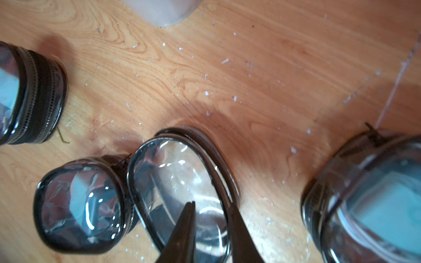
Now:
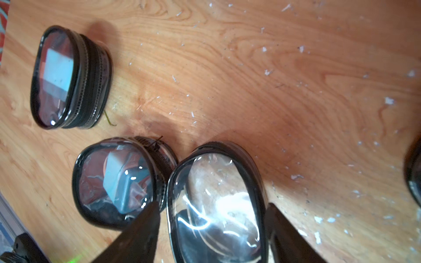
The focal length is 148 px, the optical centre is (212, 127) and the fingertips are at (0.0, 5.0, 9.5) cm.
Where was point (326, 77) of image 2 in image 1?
[252, 124]
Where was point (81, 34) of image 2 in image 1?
[30, 51]
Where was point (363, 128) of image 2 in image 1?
[275, 169]
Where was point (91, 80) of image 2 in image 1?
[42, 98]
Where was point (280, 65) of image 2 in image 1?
[219, 109]
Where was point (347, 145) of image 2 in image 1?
[264, 182]
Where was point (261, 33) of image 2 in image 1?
[204, 78]
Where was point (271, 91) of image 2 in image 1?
[210, 130]
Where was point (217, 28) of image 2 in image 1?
[169, 67]
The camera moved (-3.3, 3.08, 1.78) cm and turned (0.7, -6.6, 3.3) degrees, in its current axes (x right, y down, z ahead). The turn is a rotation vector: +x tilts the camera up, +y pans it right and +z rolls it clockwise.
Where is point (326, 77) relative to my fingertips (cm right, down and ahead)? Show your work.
In image 1: (252, 124)
Lens distortion: small
With the camera's turn undone = (252, 124) rotated by (-0.7, 6.6, -3.3) degrees = (271, 123)
Disparity in x = 271 - 326 = -55 px
Pixels from centre = 271 - 212 = 59 px
Depth = (focal length · move right - pixels from centre · move ahead) / disparity = (148 · (-3.3) - 59 · 1.78) / (-55) = (-488.4 - 105.02) / (-55) = -593.42 / (-55) = 10.8 cm
Right of the camera ≈ 8.3 cm
Down from the camera ≈ -3.4 cm
Offset = (right, down, depth) - fingertips = (8.3, -3.4, 10.8) - (0.0, 5.0, 9.5) = (8.3, -8.4, 1.3) cm
Between the fingers? no
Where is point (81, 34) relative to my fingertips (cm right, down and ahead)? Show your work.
In image 1: (30, 51)
Lens distortion: small
With the camera's turn undone = (30, 51) rotated by (-0.7, 6.6, -3.3) degrees = (65, 71)
Disparity in y = 71 - 34 = 37 px
Pixels from centre = 71 - 127 = -56 px
Depth = (focal length · move down - pixels from centre · move ahead) / disparity = (148 · 3.08 - (-56) · 1.78) / 37 = (455.84 - (-99.68)) / 37 = 555.52 / 37 = 15.0 cm
Right of the camera ≈ -13.5 cm
Down from the camera ≈ -8.8 cm
Offset = (right, down, depth) - fingertips = (-13.5, -8.8, 15.0) - (0.0, 5.0, 9.5) = (-13.5, -13.8, 5.5) cm
Between the fingers? no
